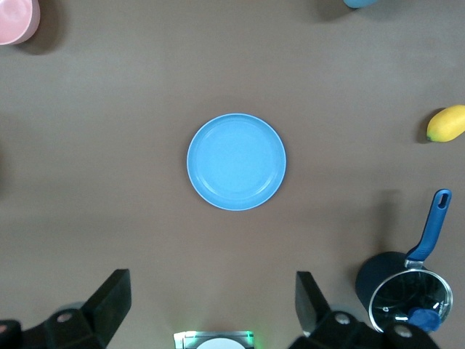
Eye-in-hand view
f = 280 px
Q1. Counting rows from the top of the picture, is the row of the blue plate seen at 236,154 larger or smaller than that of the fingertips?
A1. smaller

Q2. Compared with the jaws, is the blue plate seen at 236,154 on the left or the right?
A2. right

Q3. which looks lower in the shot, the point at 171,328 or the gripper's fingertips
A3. the point at 171,328

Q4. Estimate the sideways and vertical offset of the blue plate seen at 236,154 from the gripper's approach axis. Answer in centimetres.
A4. right: 1.9 centimetres / up: 5.4 centimetres

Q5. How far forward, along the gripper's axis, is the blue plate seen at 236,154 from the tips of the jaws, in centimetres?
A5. 42.3 centimetres

